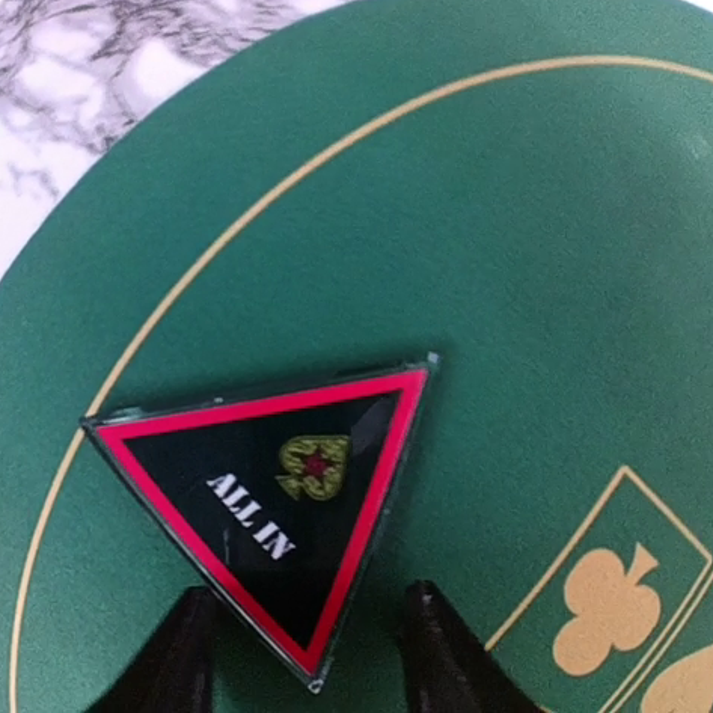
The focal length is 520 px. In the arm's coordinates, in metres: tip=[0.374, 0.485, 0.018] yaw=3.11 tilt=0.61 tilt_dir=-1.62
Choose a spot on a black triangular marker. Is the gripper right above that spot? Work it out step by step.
Black triangular marker: at (272, 486)
Where the gripper would land: (309, 610)
Error right in the image ≈ -0.007 m
Error up in the image ≈ 0.026 m
Image right, in the arm's axes = (cos(yaw), sin(yaw)) = (cos(3.11), sin(3.11)) = (-1.000, 0.032)
Image up, in the arm's axes = (-sin(yaw), cos(yaw)) = (-0.032, -1.000)
Move = error right × image right + error up × image up = -0.007 × (-1.000, 0.032) + 0.026 × (-0.032, -1.000) = (0.006, -0.026) m
Target = tip + move = (0.374, 0.485) + (0.006, -0.026) = (0.380, 0.459) m
Distance to move = √(0.006² + (-0.026)²) = 0.027 m
Lined up (within 0.02 m)? 0.027 ≥ 0.02, so no
